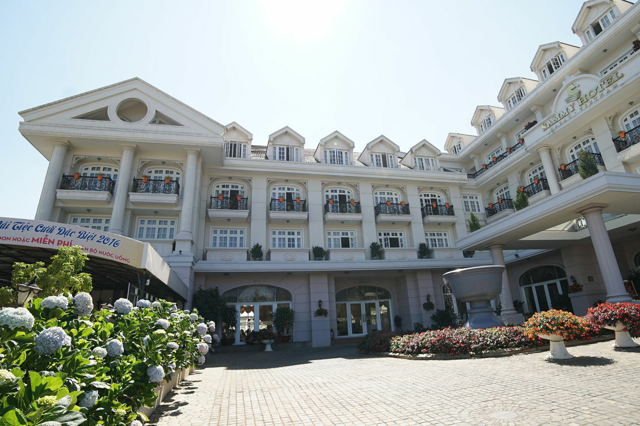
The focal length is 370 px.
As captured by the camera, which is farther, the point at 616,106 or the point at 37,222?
the point at 616,106

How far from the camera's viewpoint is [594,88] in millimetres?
17354

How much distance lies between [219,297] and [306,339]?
5.23 metres

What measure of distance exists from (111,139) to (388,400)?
64.2ft

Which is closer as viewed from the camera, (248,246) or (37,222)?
(37,222)

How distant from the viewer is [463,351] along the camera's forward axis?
11.2 metres

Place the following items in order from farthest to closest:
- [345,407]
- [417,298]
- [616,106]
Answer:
1. [417,298]
2. [616,106]
3. [345,407]

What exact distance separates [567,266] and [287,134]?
18.8 metres

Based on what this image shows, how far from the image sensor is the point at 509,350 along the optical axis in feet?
35.3

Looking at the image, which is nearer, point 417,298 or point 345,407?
point 345,407

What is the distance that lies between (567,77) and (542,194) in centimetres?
687

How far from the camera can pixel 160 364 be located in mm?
5965

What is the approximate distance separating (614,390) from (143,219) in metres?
21.6

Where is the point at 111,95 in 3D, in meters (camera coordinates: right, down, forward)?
(-11.33, -6.48, 21.12)

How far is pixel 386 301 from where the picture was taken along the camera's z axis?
24643 millimetres

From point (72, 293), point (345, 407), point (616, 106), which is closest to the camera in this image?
point (345, 407)

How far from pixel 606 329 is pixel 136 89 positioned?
24083 millimetres

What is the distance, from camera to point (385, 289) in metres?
24.8

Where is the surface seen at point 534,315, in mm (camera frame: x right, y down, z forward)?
(5711, 2721, 9676)

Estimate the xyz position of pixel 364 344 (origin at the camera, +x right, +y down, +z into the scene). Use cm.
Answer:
(184, 532, 1540)

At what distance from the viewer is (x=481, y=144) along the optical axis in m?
28.0

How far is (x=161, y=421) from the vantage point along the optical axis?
21.0ft

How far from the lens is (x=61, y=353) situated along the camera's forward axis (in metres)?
3.40
